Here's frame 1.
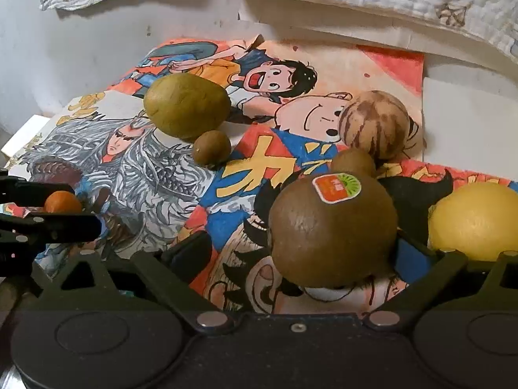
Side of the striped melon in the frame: right.
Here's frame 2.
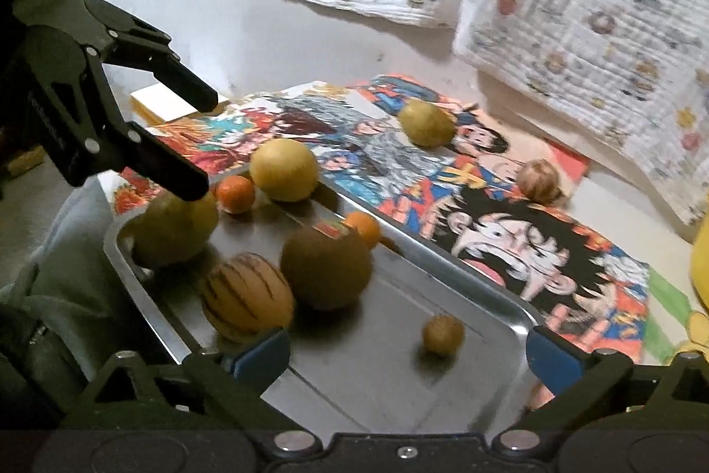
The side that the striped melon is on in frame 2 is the left.
